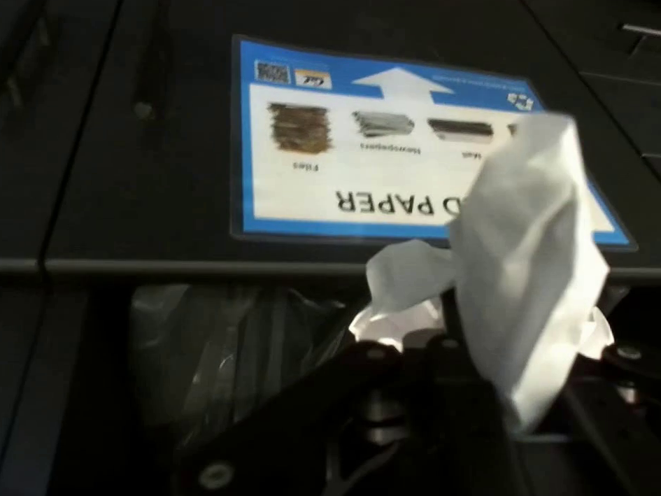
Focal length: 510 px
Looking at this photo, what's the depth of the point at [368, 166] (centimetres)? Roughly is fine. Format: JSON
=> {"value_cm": 36}
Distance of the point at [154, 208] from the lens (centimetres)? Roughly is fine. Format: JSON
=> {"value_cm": 30}
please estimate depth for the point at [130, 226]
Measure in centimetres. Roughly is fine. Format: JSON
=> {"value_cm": 29}
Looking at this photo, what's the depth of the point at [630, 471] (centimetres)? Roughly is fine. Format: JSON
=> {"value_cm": 7}
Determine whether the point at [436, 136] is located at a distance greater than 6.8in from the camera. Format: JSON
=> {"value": true}
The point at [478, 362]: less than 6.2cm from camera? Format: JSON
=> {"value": false}
